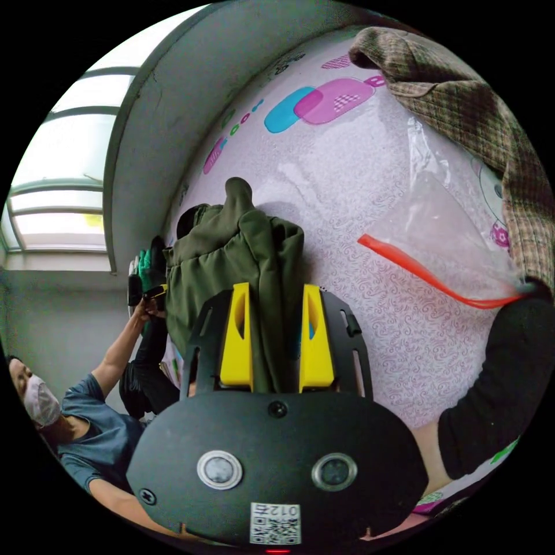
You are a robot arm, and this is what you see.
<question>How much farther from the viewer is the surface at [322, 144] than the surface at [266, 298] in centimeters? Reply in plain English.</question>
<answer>The front-to-back separation from the surface at [266, 298] back to the surface at [322, 144] is 2.3 centimeters.</answer>
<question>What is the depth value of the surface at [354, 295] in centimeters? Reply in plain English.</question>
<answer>The camera depth at the surface at [354, 295] is 11.8 centimeters.</answer>
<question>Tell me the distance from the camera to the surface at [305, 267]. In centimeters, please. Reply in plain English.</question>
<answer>The depth of the surface at [305, 267] is 14.3 centimeters.</answer>
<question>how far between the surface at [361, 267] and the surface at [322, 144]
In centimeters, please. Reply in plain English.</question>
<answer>The distance of the surface at [361, 267] from the surface at [322, 144] is about 14.4 centimeters.</answer>
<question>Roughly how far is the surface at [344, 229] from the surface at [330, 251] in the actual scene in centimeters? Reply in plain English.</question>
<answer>From the surface at [344, 229] to the surface at [330, 251] it is 2.2 centimeters.</answer>
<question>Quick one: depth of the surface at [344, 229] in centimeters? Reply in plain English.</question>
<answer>Measured from the camera, the surface at [344, 229] is 12.5 centimeters away.</answer>
